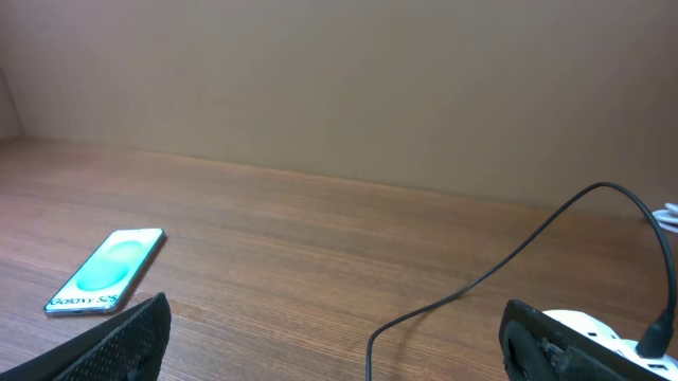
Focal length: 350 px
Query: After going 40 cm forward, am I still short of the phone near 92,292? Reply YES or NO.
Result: NO
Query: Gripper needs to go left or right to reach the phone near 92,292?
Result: Left
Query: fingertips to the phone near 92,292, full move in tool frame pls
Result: 25.2 cm left, 17.1 cm down, 20.1 cm forward
